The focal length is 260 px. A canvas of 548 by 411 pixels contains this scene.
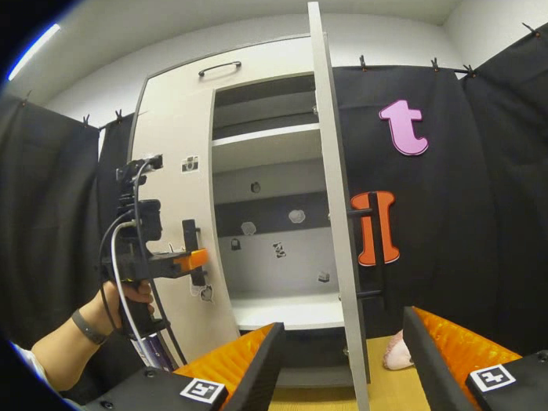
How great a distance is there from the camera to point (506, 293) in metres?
0.80

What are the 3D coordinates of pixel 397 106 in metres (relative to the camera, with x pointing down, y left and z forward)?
(-0.603, -0.610, 1.103)

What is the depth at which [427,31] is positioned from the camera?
1236 mm

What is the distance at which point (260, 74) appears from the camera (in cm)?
66.6

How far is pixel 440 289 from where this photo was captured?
976 millimetres

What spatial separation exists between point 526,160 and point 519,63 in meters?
0.57

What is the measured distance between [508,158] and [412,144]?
0.52 m

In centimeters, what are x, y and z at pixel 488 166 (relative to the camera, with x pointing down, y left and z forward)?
(-25.2, -108.7, 93.8)

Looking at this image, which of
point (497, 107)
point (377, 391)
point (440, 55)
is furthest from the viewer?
point (440, 55)

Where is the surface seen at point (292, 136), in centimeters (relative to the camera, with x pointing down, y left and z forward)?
(-20.8, -4.1, 64.5)

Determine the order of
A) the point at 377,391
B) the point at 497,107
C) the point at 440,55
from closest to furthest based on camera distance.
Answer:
1. the point at 377,391
2. the point at 497,107
3. the point at 440,55

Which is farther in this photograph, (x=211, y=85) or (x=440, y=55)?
(x=440, y=55)

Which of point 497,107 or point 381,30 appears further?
point 381,30

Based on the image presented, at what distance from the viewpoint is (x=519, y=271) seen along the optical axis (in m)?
0.74

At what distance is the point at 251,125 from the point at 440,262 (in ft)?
3.68

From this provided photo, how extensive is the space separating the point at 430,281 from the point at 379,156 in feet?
2.48

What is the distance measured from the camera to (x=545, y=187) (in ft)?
1.95

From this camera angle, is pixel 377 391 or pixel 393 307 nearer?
pixel 377 391

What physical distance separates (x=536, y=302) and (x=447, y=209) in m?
0.74

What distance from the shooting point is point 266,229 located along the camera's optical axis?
999 mm

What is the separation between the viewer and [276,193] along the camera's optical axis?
0.99 m

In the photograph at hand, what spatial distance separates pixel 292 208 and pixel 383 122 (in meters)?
0.69

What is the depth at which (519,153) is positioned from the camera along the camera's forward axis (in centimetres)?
73.1
